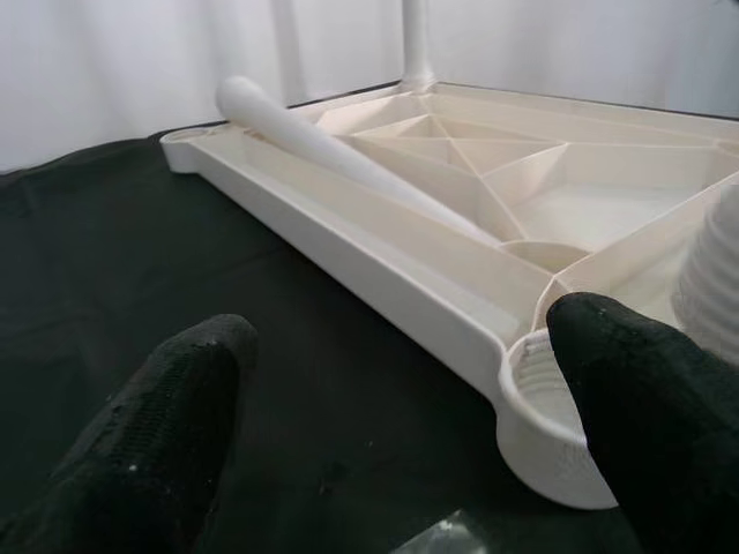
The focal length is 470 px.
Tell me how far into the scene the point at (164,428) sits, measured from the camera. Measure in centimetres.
Roughly 6.3 cm.
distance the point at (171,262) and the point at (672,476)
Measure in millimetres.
About 309 mm.
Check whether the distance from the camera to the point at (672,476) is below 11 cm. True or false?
true
